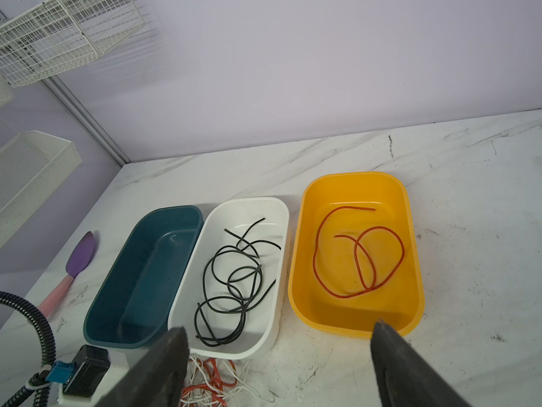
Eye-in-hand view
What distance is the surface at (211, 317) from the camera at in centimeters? 41 centimeters
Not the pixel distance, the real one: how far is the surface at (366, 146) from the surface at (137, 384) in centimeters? 56 centimeters
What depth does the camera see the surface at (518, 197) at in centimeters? 38 centimeters
